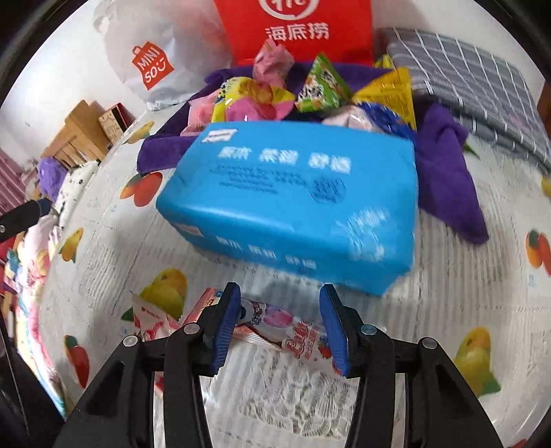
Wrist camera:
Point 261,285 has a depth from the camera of 142 mm.
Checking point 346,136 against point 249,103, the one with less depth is point 346,136.
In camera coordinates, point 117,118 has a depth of 515 mm.
